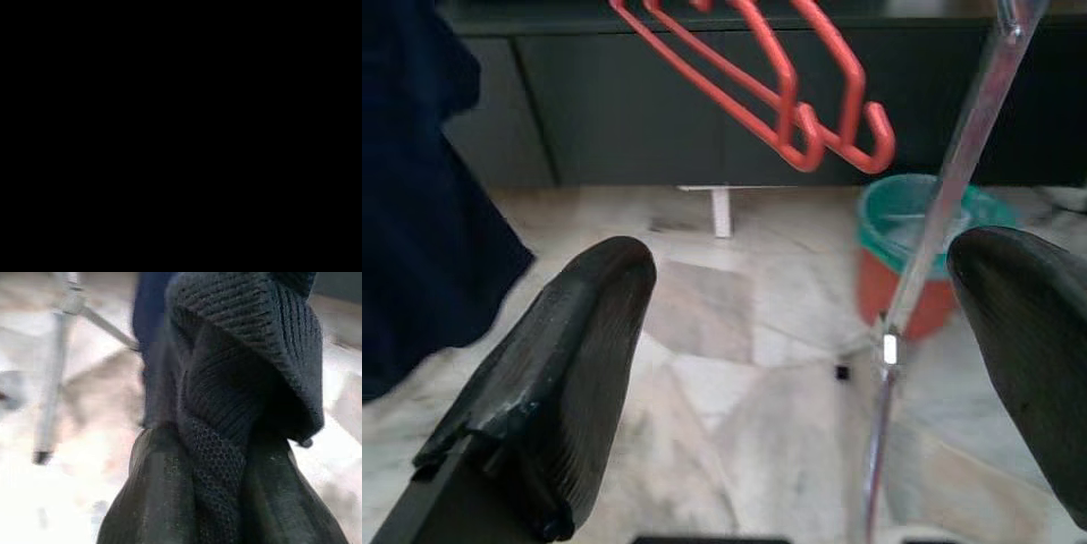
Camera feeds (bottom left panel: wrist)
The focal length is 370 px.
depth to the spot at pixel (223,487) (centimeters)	6.4
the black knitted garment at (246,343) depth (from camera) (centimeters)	6.2
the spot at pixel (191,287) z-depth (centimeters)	6.6
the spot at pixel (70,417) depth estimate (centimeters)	92.9
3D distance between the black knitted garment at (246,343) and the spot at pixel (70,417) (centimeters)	91.5
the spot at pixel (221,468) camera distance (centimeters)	6.5
